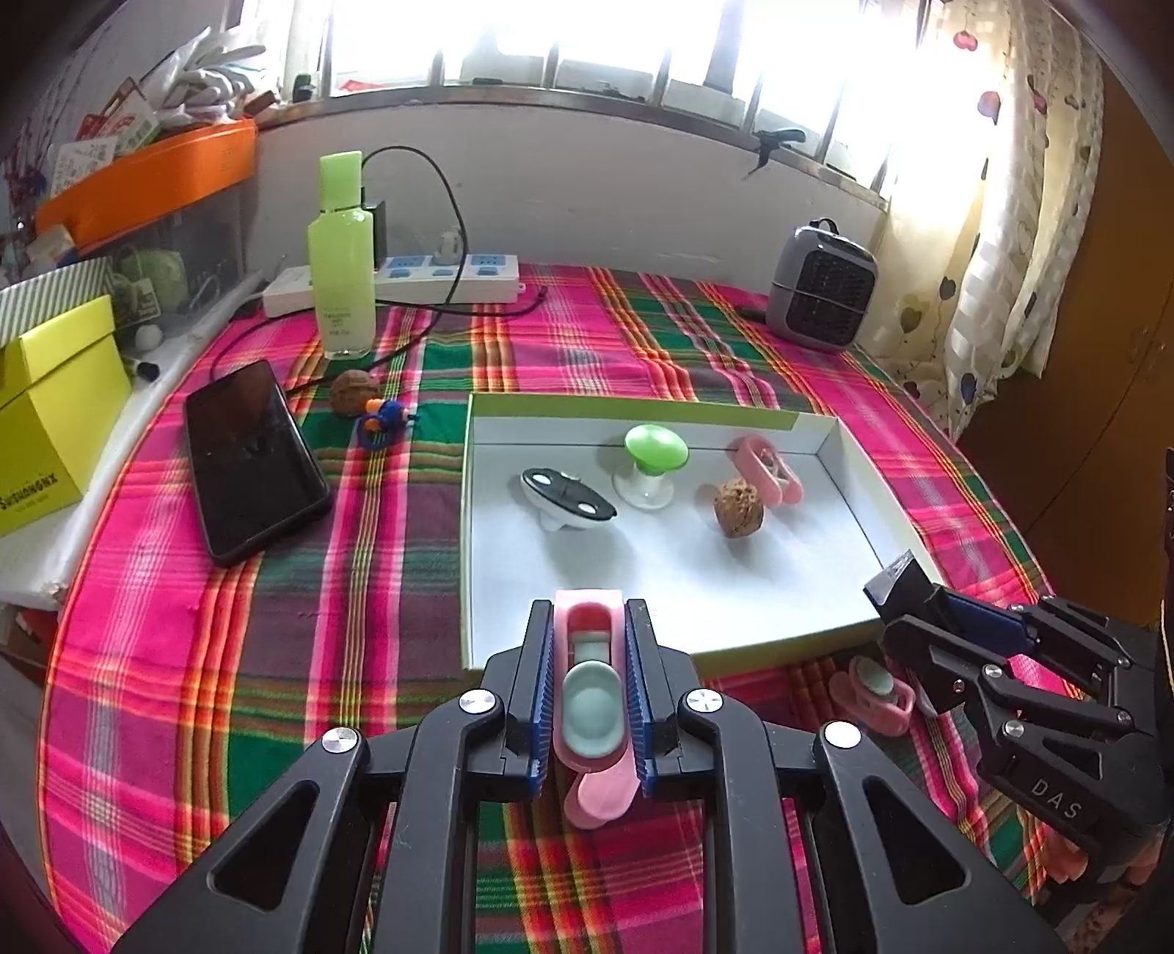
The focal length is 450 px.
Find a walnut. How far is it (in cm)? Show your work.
Location: (735, 505)
Edges: (727, 481), (748, 534)
Span in pixels = sqrt((748 - 727)^2 + (534 - 481)^2) = 57 px
Real span: about 2.9 cm
Distance = focal length * real span / span in pixels = 450 * 2.9 / 57 = 22.9 cm
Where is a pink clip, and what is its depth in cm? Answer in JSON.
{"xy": [760, 465], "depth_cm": 24.9}
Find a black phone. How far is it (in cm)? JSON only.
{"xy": [258, 481], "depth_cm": 19.3}
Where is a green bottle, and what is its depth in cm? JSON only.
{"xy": [340, 236], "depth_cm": 22.7}
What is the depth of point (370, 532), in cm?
20.0
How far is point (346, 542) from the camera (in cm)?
19.2
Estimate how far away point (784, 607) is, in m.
0.206
